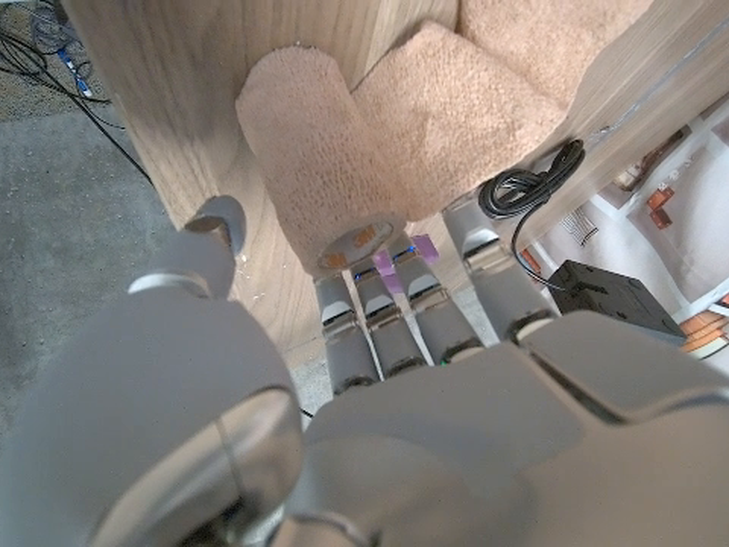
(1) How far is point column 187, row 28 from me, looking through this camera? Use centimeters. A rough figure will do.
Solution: 12cm
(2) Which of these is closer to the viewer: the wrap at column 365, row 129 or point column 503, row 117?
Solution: the wrap at column 365, row 129
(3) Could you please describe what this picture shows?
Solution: A grey robotic hand reaches over a wood-grain surface towards a partly unrolled roll of tan, textured material, with a coiled black cable and a black box off to the right.
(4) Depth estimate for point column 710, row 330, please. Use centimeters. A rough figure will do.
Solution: 61cm
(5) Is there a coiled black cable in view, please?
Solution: Yes, there is a coiled black cable.
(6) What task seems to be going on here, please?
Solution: Handling a roll of tan wrap
